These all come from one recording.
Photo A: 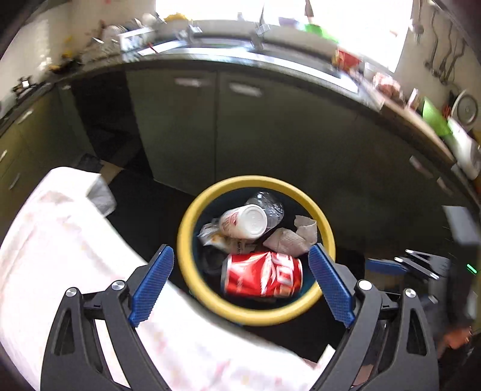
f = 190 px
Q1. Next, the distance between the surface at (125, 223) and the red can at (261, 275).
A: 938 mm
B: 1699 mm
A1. A: 938 mm

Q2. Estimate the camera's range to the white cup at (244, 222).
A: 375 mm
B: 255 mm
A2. B: 255 mm

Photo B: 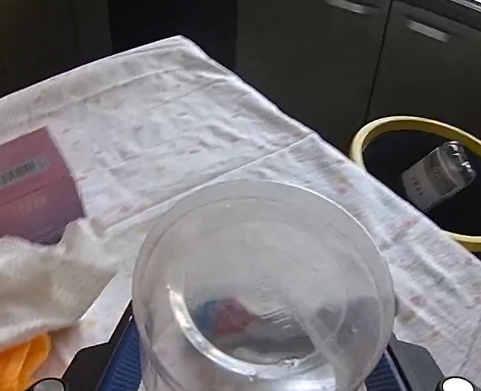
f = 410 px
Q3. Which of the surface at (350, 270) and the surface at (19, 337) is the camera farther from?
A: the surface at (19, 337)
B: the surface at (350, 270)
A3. A: the surface at (19, 337)

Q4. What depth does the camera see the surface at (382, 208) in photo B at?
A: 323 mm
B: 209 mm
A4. A: 323 mm

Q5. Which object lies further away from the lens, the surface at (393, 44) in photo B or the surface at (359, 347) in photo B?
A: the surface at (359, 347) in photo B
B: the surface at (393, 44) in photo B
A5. B: the surface at (393, 44) in photo B

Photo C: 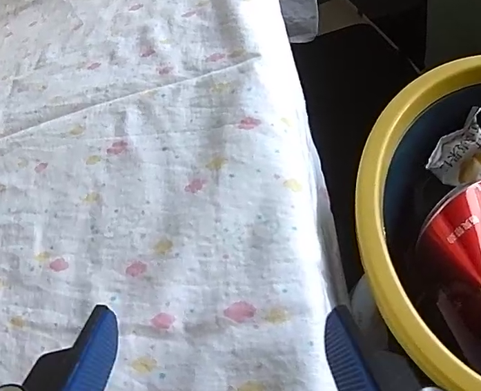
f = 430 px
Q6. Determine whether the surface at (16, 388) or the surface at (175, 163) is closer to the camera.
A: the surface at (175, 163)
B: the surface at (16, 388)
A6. B: the surface at (16, 388)

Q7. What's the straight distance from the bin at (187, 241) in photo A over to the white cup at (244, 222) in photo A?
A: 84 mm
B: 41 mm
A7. A: 84 mm

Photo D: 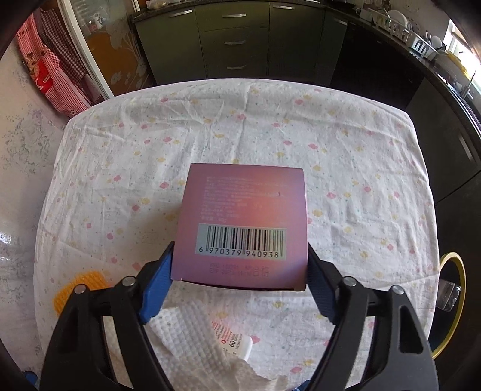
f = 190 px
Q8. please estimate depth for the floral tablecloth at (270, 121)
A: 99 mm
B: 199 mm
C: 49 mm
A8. B: 199 mm

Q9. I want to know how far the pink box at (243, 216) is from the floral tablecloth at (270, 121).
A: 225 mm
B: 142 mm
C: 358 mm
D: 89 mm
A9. B: 142 mm

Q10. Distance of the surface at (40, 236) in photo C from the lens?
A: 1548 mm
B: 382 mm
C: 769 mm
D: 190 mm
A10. D: 190 mm

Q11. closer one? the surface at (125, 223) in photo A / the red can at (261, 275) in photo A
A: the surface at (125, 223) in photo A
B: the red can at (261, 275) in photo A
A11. B: the red can at (261, 275) in photo A

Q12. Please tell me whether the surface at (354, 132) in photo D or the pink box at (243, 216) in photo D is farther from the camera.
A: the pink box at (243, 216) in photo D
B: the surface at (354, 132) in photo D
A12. B: the surface at (354, 132) in photo D

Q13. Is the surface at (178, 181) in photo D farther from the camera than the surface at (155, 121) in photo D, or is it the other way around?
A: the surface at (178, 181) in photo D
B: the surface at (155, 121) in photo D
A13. B: the surface at (155, 121) in photo D

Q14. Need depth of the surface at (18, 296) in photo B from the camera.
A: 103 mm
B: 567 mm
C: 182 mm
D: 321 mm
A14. C: 182 mm

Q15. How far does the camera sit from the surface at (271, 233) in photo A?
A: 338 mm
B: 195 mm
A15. A: 338 mm

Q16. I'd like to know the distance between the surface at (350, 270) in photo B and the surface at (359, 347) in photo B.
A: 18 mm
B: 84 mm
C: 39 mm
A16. A: 18 mm

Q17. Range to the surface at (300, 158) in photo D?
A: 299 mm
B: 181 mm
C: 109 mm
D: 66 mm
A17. B: 181 mm

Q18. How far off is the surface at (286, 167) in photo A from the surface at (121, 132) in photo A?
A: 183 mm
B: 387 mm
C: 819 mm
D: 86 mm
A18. C: 819 mm

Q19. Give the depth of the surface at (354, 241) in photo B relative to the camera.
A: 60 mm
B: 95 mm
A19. B: 95 mm

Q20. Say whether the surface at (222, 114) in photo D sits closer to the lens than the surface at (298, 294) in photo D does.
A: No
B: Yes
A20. A: No

